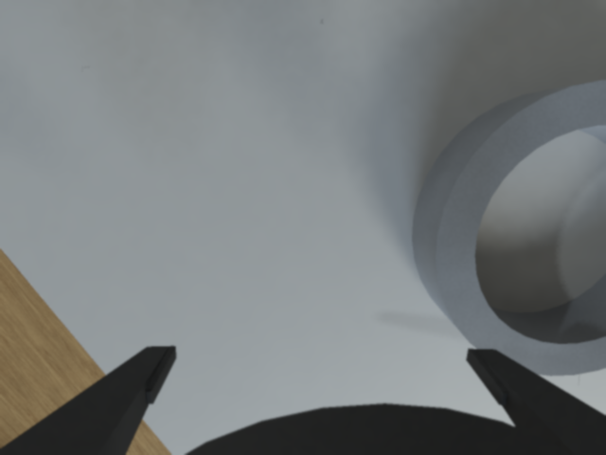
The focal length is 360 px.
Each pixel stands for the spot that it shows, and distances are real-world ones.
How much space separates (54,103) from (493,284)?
7.10 inches

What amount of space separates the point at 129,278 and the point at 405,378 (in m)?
0.124

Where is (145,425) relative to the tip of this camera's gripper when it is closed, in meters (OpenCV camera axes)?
(-0.517, 0.603, 1.067)

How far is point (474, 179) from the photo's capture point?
0.376ft

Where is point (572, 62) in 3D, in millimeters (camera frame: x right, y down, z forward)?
(97, -59, 130)

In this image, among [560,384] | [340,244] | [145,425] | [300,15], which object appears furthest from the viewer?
[145,425]

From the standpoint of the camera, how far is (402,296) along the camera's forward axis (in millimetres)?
150

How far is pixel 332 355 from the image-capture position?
155 mm

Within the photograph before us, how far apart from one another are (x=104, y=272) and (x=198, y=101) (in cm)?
7.6

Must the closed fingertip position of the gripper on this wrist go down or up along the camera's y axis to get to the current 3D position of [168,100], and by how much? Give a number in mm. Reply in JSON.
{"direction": "up", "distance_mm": 82}

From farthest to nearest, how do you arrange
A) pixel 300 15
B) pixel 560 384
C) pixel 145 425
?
pixel 145 425 > pixel 560 384 > pixel 300 15

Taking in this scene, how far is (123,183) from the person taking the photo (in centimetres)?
13.4

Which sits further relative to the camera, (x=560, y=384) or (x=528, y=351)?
(x=560, y=384)

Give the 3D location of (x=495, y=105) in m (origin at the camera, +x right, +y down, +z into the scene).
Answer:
(0.071, -0.045, 0.133)

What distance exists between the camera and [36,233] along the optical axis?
13.7cm

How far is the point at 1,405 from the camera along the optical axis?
44.75 inches

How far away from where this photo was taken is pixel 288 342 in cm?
15.3

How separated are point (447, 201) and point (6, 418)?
1.555 m

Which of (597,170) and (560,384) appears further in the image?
(560,384)

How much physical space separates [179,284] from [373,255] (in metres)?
0.078

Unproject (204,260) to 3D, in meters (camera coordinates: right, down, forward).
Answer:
(-0.039, 0.013, 0.143)

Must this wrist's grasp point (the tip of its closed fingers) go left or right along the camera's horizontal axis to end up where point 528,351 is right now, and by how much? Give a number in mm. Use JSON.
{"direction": "right", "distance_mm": 75}

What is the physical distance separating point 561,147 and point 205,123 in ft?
0.437

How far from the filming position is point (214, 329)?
0.150 m

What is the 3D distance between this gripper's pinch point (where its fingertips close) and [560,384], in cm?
12.7

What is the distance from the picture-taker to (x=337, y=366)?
0.514 feet

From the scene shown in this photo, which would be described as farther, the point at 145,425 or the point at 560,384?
the point at 145,425
